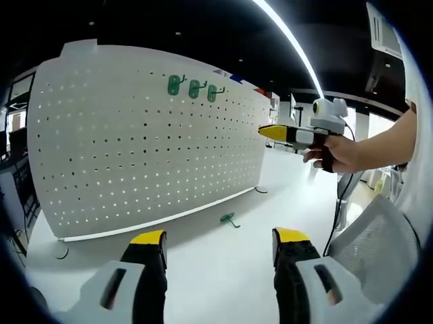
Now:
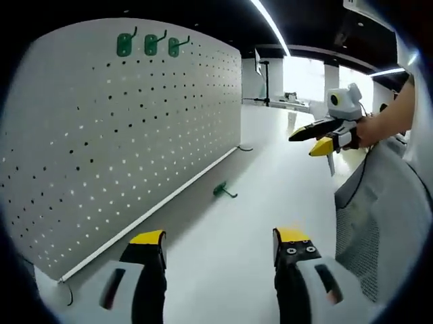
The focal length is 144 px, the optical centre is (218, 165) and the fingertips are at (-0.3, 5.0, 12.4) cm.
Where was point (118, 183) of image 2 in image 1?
[135, 190]
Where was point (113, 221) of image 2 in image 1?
[122, 217]
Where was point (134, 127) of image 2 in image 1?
[161, 153]
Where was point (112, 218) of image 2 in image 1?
[122, 215]
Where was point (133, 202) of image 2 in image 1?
[143, 210]
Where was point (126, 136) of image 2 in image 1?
[152, 158]
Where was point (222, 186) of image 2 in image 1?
[229, 217]
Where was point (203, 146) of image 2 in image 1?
[217, 182]
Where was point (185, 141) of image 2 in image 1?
[200, 174]
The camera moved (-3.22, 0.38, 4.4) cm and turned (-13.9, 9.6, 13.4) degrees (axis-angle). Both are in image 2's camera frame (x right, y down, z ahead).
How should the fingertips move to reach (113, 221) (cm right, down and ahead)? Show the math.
Same point in image 1: (122, 217)
Lens distortion: too large to triangulate
Estimated depth ≈ 18.7 cm
Right of the camera ≈ -18.4 cm
Down from the camera ≈ 9.9 cm
Offset = (right, down, depth) - fingertips = (-18.4, 9.9, 18.7) - (-0.3, 5.0, 12.4) = (-18.1, 4.9, 6.3) cm
Between the fingers? no
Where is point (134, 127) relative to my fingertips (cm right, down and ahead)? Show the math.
Same point in image 1: (161, 153)
Lens distortion: too large to triangulate
Estimated depth ≈ 19.6 cm
Right of the camera ≈ -13.3 cm
Down from the camera ≈ -6.0 cm
Offset = (right, down, depth) - fingertips = (-13.3, -6.0, 19.6) - (-0.3, 5.0, 12.4) = (-13.0, -11.0, 7.2) cm
Between the fingers? no
